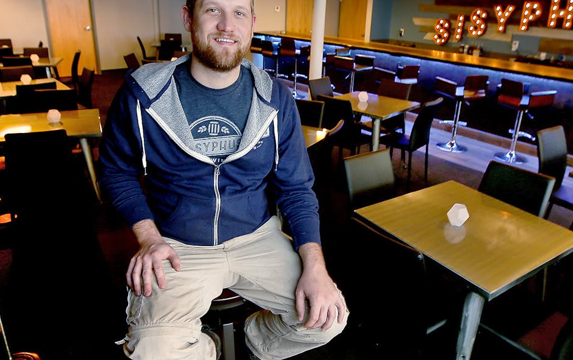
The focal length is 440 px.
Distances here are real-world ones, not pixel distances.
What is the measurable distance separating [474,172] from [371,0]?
6.65 m

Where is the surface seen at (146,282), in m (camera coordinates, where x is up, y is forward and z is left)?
(-0.29, 1.26, 0.40)

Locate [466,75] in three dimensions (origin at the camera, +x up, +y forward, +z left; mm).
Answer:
(1435, 5983, -2471)

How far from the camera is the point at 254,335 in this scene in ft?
5.45

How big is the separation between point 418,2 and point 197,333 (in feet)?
33.5

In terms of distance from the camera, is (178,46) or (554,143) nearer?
(554,143)

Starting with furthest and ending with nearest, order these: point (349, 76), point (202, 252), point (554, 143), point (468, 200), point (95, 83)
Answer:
point (95, 83) → point (349, 76) → point (554, 143) → point (468, 200) → point (202, 252)

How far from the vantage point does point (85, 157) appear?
391 centimetres

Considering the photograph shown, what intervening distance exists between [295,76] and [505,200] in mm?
5670

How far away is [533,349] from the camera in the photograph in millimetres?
1799

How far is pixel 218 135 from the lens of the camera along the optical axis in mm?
1504

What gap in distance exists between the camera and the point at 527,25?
8.10 metres

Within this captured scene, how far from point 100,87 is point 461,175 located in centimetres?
733

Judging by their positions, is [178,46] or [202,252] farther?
[178,46]

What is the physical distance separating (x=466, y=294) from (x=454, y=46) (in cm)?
875

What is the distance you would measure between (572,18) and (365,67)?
3.92 meters

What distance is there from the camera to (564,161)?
348cm

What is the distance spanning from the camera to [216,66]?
1444mm

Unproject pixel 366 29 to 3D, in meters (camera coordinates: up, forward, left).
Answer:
(3.62, 10.39, -1.92)

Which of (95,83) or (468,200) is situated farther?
(95,83)

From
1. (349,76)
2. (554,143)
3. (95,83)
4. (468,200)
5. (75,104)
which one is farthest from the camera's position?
(95,83)

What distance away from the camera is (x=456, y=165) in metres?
5.06

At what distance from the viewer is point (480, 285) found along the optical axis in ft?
5.49
